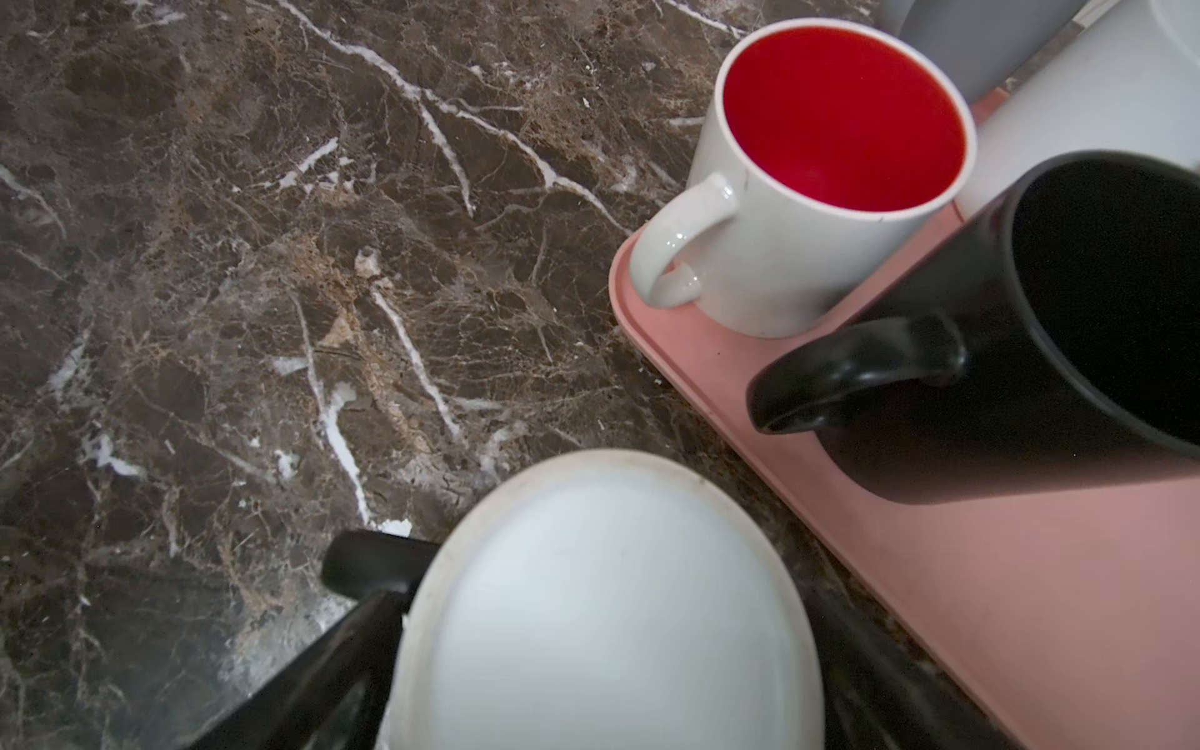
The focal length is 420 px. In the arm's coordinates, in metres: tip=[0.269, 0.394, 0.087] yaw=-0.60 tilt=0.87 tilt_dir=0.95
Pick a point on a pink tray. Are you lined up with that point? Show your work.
Pink tray: pixel (1044, 592)
Going straight down, the gripper lands at: (595, 610)
Gap right in the picture: about 0.180 m
Gap up in the picture: about -0.001 m
Picture right, in the arm's axes = (cos(yaw), sin(yaw)) = (cos(-0.60), sin(-0.60)) = (0.825, -0.565)
Picture up, in the arm's axes = (-sin(yaw), cos(yaw)) = (0.565, 0.825)
Move = gap right * picture right + gap up * picture up = 0.180 * (0.825, -0.565) + (-0.001) * (0.565, 0.825) = (0.148, -0.103) m
Target = tip + move = (0.269, 0.394) + (0.148, -0.103) = (0.417, 0.291) m
Length of the move = sqrt(0.148^2 + (-0.103)^2) = 0.180 m
Lined up (within 0.02 m)? 0.180 >= 0.02, so no
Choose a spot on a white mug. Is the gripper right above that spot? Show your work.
White mug: pixel (835, 152)
Going straight down, the gripper lands at: (595, 610)
Gap right in the picture: about 0.100 m
Gap up in the picture: about 0.156 m
Picture right, in the arm's axes = (cos(yaw), sin(yaw)) = (cos(-0.60), sin(-0.60)) = (0.825, -0.565)
Picture up, in the arm's axes = (-sin(yaw), cos(yaw)) = (0.565, 0.825)
Move = gap right * picture right + gap up * picture up = 0.100 * (0.825, -0.565) + 0.156 * (0.565, 0.825) = (0.171, 0.072) m
Target = tip + move = (0.269, 0.394) + (0.171, 0.072) = (0.440, 0.466) m
Length of the move = sqrt(0.171^2 + 0.072^2) = 0.186 m
Lined up (within 0.02 m)? 0.186 >= 0.02, so no
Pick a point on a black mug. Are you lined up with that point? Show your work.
Black mug: pixel (1014, 373)
Going straight down, the gripper lands at: (595, 610)
Gap right in the picture: about 0.100 m
Gap up in the picture: about 0.048 m
Picture right, in the arm's axes = (cos(yaw), sin(yaw)) = (cos(-0.60), sin(-0.60)) = (0.825, -0.565)
Picture up, in the arm's axes = (-sin(yaw), cos(yaw)) = (0.565, 0.825)
Move = gap right * picture right + gap up * picture up = 0.100 * (0.825, -0.565) + 0.048 * (0.565, 0.825) = (0.110, -0.017) m
Target = tip + move = (0.269, 0.394) + (0.110, -0.017) = (0.379, 0.377) m
Length of the move = sqrt(0.110^2 + (-0.017)^2) = 0.111 m
Lined up (within 0.02 m)? 0.111 >= 0.02, so no
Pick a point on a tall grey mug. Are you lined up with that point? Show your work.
Tall grey mug: pixel (977, 37)
Going straight down, the gripper lands at: (595, 610)
Gap right in the picture: about 0.173 m
Gap up in the picture: about 0.213 m
Picture right, in the arm's axes = (cos(yaw), sin(yaw)) = (cos(-0.60), sin(-0.60)) = (0.825, -0.565)
Picture up, in the arm's axes = (-sin(yaw), cos(yaw)) = (0.565, 0.825)
Move = gap right * picture right + gap up * picture up = 0.173 * (0.825, -0.565) + 0.213 * (0.565, 0.825) = (0.263, 0.078) m
Target = tip + move = (0.269, 0.394) + (0.263, 0.078) = (0.532, 0.472) m
Length of the move = sqrt(0.263^2 + 0.078^2) = 0.274 m
Lined up (within 0.02 m)? 0.274 >= 0.02, so no
